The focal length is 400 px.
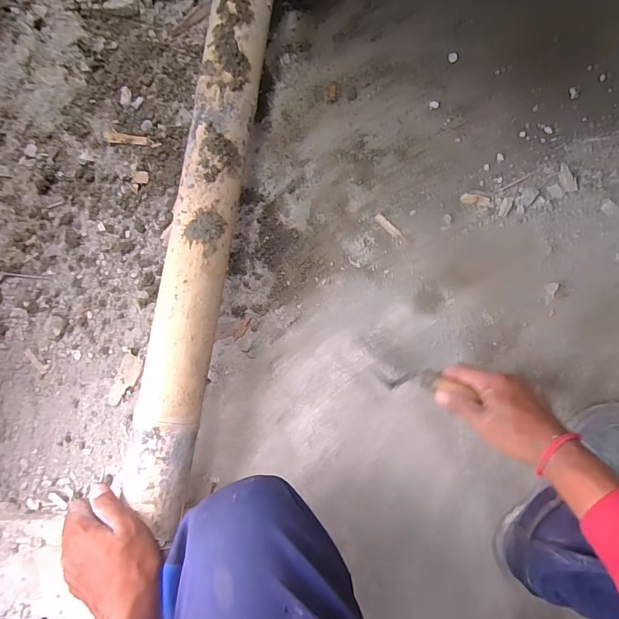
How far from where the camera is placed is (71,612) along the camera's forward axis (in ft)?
1.647

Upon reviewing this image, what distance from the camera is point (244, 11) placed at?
463mm

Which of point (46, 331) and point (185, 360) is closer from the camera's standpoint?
point (185, 360)

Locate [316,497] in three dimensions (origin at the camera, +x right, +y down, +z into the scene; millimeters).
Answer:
(10, 263, 562)

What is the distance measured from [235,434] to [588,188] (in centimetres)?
62.4

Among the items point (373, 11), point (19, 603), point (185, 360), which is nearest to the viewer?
point (185, 360)

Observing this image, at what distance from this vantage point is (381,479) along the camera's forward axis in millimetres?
569

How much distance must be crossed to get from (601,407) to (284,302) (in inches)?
18.08

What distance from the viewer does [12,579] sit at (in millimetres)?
500

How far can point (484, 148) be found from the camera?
0.593 m

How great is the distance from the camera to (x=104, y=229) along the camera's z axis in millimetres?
562

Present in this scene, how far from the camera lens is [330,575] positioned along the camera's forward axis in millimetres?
364

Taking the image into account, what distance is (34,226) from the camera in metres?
0.555

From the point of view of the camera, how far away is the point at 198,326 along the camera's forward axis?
1.482ft

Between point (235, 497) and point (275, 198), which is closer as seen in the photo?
point (235, 497)

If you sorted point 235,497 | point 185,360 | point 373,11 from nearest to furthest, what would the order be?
point 235,497, point 185,360, point 373,11

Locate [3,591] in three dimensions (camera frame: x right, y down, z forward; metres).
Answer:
(-0.380, 0.351, 0.498)

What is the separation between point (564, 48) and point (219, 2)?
50.3 cm

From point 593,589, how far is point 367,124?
0.637 metres

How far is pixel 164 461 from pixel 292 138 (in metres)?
0.461

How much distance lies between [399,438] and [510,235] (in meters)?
0.333

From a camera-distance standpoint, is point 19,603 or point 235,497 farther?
point 19,603

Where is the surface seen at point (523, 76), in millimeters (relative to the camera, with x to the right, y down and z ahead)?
(318, -348, 597)
